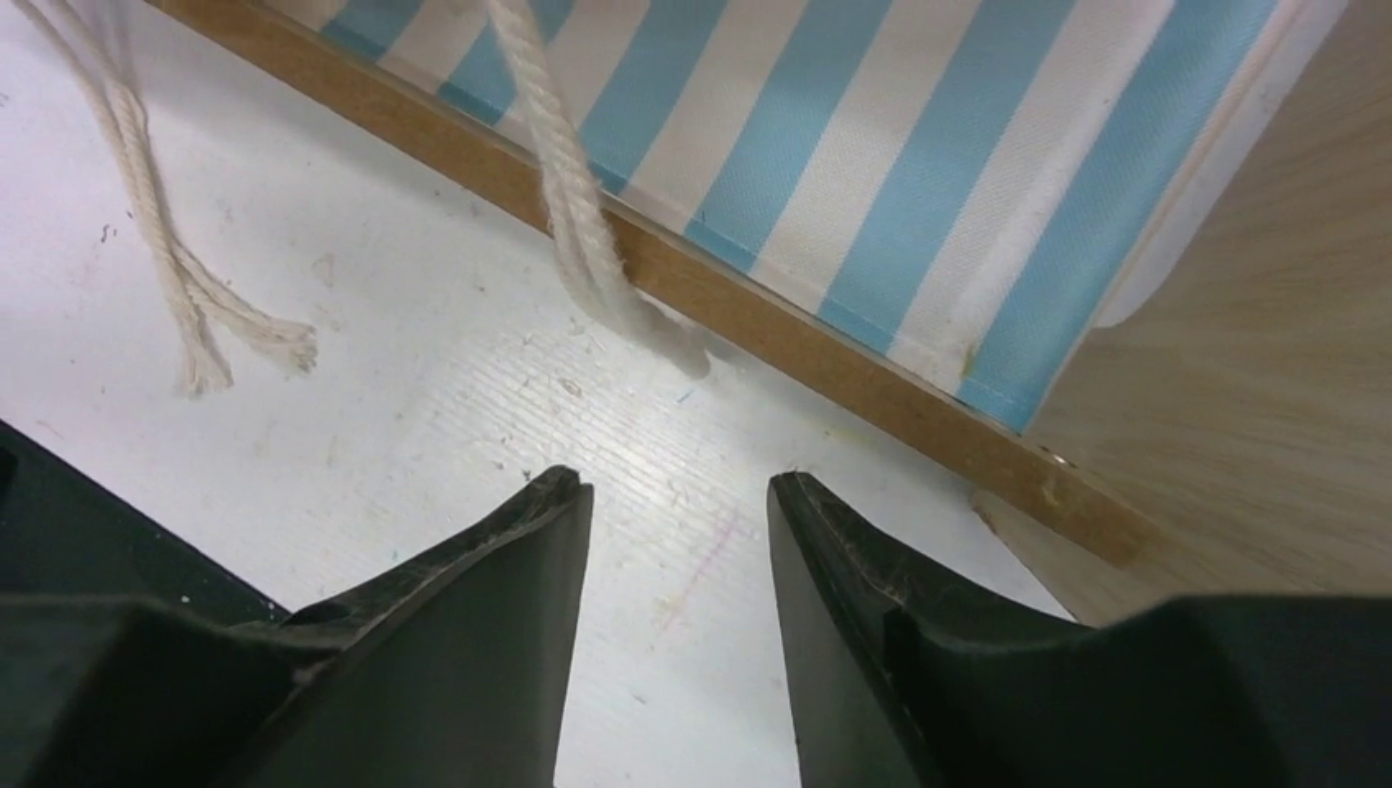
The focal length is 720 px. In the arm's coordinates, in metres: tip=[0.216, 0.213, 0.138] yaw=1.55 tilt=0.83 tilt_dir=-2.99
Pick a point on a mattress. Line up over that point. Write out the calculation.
Mattress: pixel (929, 160)
Where the gripper would land: (744, 419)
Offset right in the image ~ 0.056 m
Offset up in the image ~ 0.076 m
Image right, in the arm's axes = (cos(yaw), sin(yaw)) = (cos(1.55), sin(1.55)) = (0.021, 1.000)
Image up, in the arm's axes = (-sin(yaw), cos(yaw)) = (-1.000, 0.021)
Move = offset right * image right + offset up * image up = 0.056 * (0.021, 1.000) + 0.076 * (-1.000, 0.021) = (-0.075, 0.058) m
Target = tip + move = (0.216, 0.213) + (-0.075, 0.058) = (0.141, 0.271) m
Length of the move = sqrt((-0.075)**2 + 0.058**2) = 0.095 m
Lined up before the move (within 0.02 m)? 0.095 >= 0.02, so no
